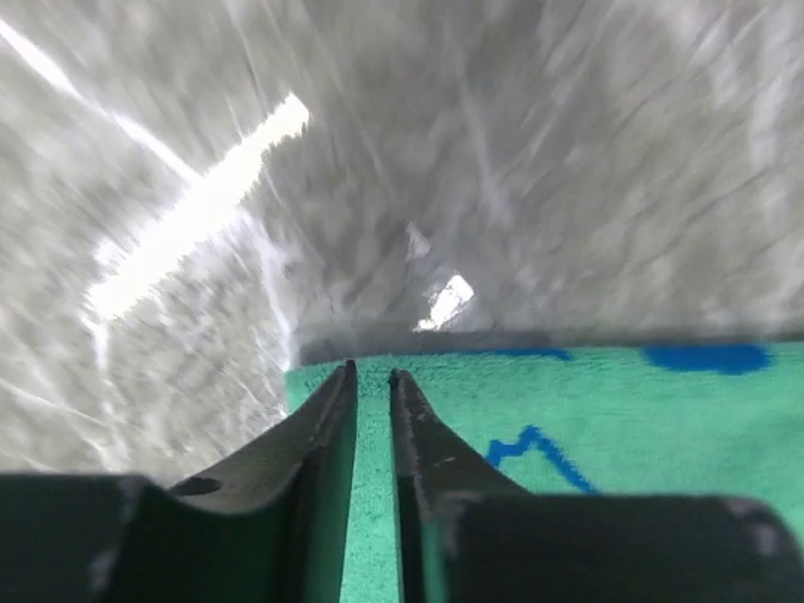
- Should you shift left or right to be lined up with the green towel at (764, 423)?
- Right, I think.
